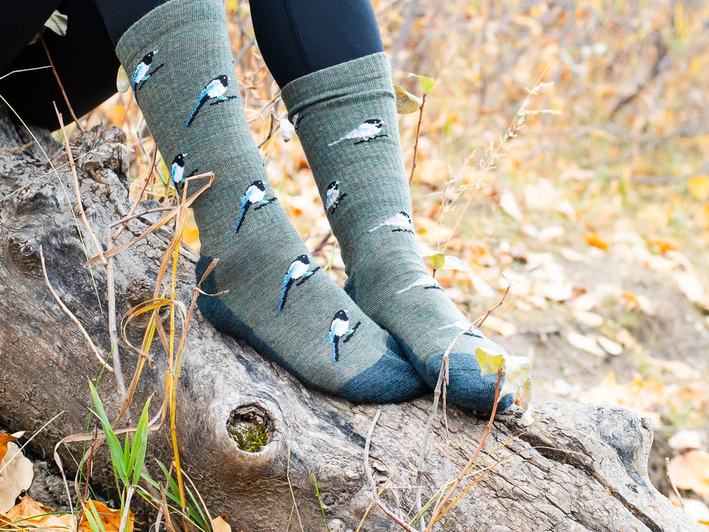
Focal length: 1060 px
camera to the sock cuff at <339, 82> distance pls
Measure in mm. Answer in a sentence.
I'd say 975 mm.
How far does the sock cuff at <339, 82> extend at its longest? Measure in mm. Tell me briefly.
Maybe 105 mm.
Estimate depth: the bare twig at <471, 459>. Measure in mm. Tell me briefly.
Roughly 812 mm.
